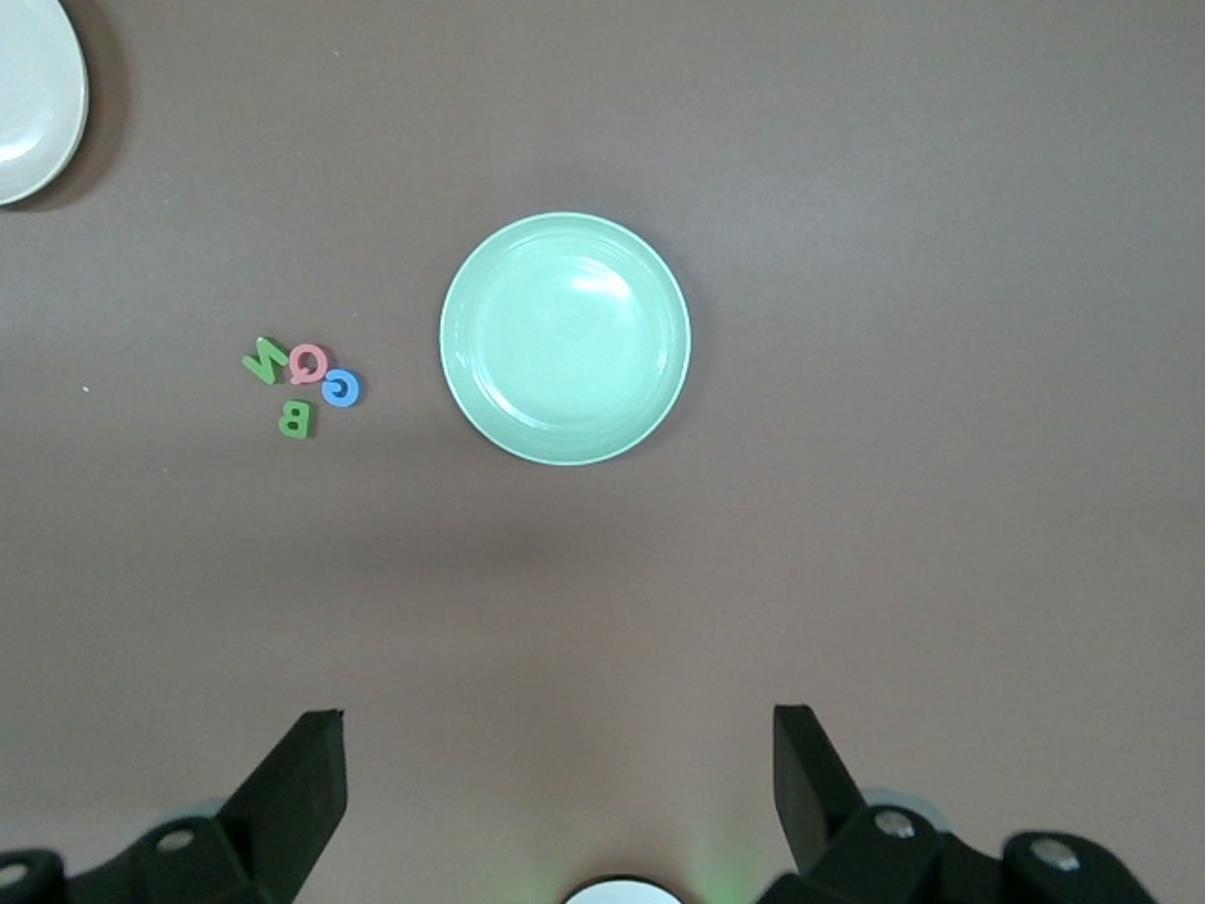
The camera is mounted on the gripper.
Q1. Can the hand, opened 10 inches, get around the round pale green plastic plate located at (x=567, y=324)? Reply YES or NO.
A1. YES

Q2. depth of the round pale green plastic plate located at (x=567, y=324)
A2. about 23.4 inches

